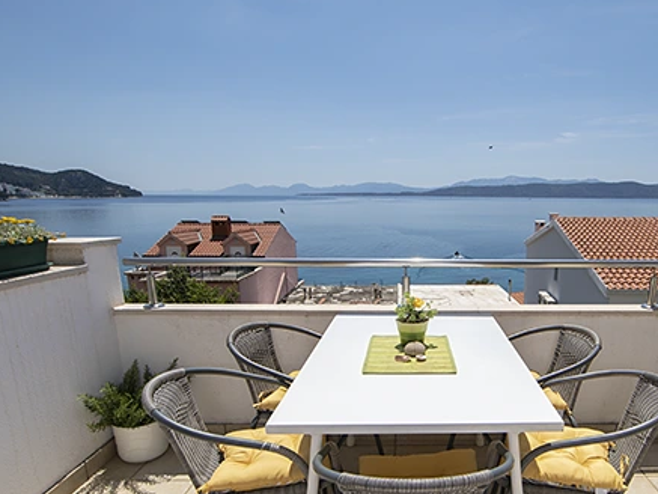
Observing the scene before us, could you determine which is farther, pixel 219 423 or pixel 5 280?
pixel 219 423

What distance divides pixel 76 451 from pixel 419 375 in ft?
7.01

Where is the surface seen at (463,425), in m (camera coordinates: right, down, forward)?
(0.42, 0.56, 1.25)

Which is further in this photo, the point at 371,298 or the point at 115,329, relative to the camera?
the point at 371,298

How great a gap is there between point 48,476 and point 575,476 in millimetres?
2621

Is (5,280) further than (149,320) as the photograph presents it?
No

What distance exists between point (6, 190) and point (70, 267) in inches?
3271

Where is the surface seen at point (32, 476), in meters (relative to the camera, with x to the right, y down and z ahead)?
(-1.42, 1.17, 2.43)

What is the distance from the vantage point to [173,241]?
22329 mm

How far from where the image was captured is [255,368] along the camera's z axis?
7.68 feet

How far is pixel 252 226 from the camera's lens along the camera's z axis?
28.4m

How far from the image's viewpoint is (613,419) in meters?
2.55

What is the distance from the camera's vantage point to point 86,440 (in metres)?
2.84

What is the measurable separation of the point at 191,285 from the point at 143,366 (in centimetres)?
1154

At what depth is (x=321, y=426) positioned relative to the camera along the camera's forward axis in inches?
52.6

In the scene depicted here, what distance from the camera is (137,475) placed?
2.76 meters

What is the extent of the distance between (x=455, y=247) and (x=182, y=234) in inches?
1813

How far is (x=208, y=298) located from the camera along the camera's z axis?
48.3 ft

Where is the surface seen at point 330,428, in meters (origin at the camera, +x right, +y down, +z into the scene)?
(0.01, 0.57, 1.33)

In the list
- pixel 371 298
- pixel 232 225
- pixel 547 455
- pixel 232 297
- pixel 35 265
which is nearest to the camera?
pixel 547 455

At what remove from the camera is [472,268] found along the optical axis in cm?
266

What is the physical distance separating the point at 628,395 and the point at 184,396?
2.67m

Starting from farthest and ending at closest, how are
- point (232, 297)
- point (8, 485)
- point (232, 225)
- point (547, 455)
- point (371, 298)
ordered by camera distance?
1. point (232, 225)
2. point (371, 298)
3. point (232, 297)
4. point (8, 485)
5. point (547, 455)
